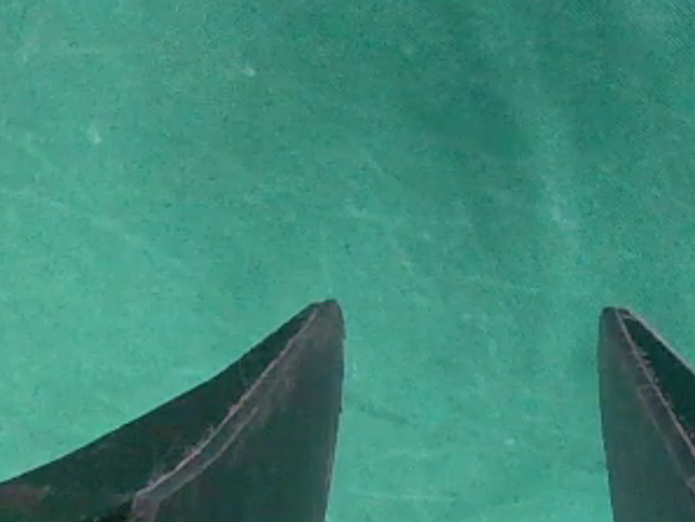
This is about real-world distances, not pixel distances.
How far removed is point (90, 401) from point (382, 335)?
0.217 ft

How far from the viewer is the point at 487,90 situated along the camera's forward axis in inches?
6.81

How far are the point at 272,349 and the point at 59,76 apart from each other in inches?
3.44

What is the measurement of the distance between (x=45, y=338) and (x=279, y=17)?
0.086m

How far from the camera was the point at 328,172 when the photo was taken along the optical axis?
18.4 centimetres

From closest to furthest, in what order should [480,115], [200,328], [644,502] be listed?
[644,502] < [480,115] < [200,328]

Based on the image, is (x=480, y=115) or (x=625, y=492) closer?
(x=625, y=492)

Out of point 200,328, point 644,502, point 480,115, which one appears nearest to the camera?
point 644,502

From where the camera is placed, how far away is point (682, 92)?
0.548 ft

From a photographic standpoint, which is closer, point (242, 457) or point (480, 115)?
point (242, 457)

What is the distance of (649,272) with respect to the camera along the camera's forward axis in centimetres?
18.2

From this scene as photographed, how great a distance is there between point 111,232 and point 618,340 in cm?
11.3

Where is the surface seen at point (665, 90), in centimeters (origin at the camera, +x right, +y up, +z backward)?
(6.1, 3.3, -16.7)

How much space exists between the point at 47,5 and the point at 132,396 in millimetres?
83

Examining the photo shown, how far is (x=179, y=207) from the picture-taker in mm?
192

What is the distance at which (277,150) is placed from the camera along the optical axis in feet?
0.604

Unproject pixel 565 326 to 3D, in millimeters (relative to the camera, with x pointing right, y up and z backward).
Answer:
(46, -14, -190)

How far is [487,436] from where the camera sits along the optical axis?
7.97 inches

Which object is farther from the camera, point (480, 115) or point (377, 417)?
point (377, 417)

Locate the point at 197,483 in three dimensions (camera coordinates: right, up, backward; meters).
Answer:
(-0.013, -0.020, -0.086)

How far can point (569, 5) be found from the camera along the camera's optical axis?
16.4cm

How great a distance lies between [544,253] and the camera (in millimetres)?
184
